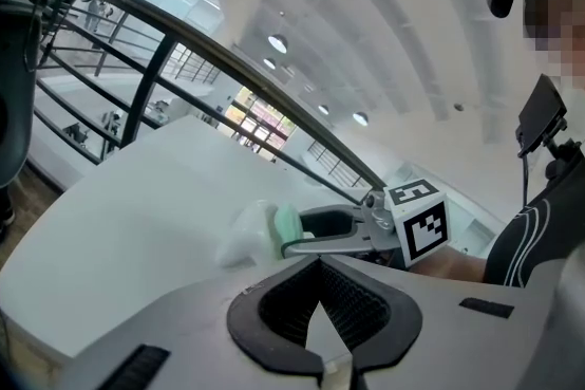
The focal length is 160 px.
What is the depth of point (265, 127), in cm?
673.2
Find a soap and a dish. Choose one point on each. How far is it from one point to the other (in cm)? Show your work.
Soap: at (288, 229), depth ~ 18.0 cm
Dish: at (244, 231), depth ~ 17.0 cm
Difference in the image plane ~ 5.1 cm
Depth difference = 18.0 - 17.0 = 1.0 cm
Distance = sqrt(difference in the image plane**2 + depth difference**2) = sqrt(5.1**2 + 1.0**2) = 5.2 cm
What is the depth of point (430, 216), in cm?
14.3
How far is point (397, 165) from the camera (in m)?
4.749
